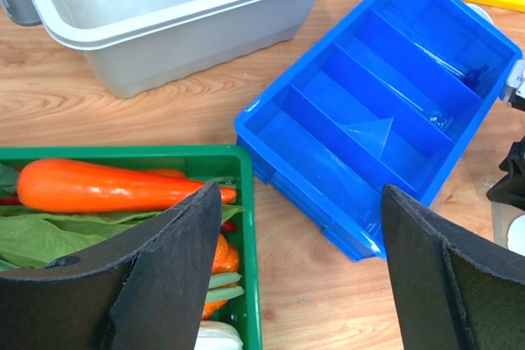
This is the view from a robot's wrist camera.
**What's the distance between the gripper's fingertips and the carrot @ (64, 186)? No need to be exact.**
245 mm

**How distant is the green crate @ (206, 162) from the gripper fingertips? No need to be exact.**
241 mm

**Tell me the sideways distance I'd have to cover to line up with the blue bin @ (362, 123). No need to be exact.**
75 mm right

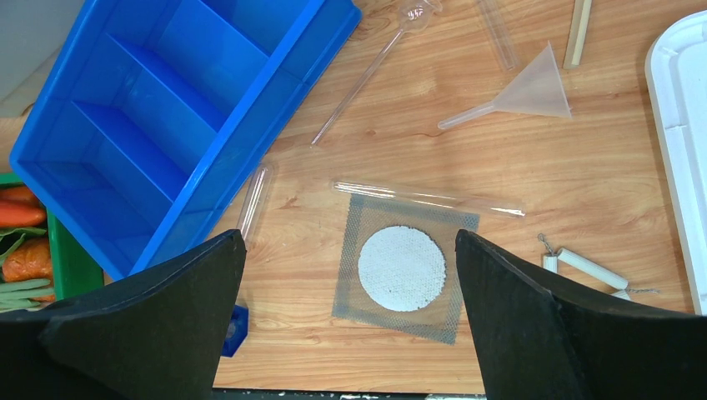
**What's the distance between the gripper's fingertips and the carrot @ (21, 216)? No need to be exact.**
436 mm

**How distant is the green crate @ (77, 270) from the gripper fingertips? No need to be exact.**
413 mm

**Tell me the sideways distance I'd have to cover to line up with the blue divided bin @ (185, 75). No need to be exact.**
177 mm left

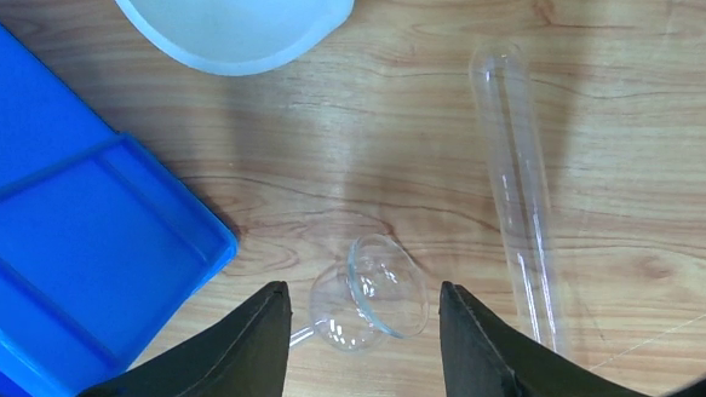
**What's the distance between the gripper's fingertips and the blue divided bin @ (39, 245)? No need to be exact.**
80 mm

